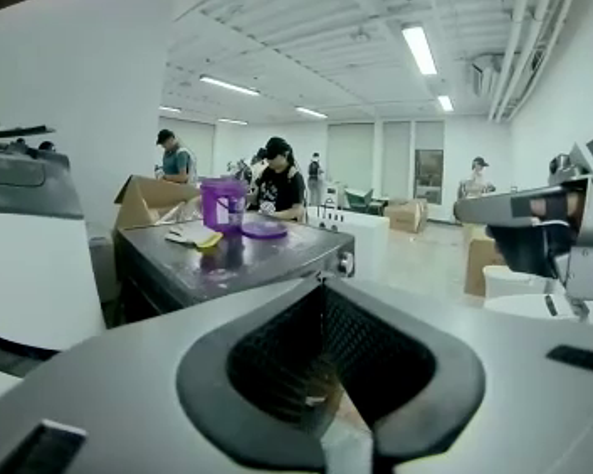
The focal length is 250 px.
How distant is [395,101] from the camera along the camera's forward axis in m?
4.385

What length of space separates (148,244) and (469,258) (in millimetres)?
2917

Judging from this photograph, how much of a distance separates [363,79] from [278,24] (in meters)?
2.157

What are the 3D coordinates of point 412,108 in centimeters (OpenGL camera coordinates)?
(232.2, 245.8, -425.0)

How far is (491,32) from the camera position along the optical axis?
65.98 inches

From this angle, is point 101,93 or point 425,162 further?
point 425,162

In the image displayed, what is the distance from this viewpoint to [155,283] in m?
0.566

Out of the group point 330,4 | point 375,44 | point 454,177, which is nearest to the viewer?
point 330,4

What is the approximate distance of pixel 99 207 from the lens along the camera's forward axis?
4.707ft

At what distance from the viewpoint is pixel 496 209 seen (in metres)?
0.186

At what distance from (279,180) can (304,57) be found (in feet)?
8.304

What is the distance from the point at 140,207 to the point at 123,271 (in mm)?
481

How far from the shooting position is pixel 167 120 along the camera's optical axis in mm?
4289

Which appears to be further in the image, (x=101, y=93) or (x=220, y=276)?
(x=101, y=93)

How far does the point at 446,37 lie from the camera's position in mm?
1982

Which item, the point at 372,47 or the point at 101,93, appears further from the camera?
the point at 372,47

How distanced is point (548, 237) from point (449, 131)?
5.394 m

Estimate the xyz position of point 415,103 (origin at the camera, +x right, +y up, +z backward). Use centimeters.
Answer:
(237.4, 253.4, -416.8)

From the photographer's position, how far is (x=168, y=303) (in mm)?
531

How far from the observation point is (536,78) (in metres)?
1.828

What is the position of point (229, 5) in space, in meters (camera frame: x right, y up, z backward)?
(-0.751, 2.239, -1.819)

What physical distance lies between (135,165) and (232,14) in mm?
1920

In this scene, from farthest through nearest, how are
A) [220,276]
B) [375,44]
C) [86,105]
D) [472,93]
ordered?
[472,93], [375,44], [86,105], [220,276]
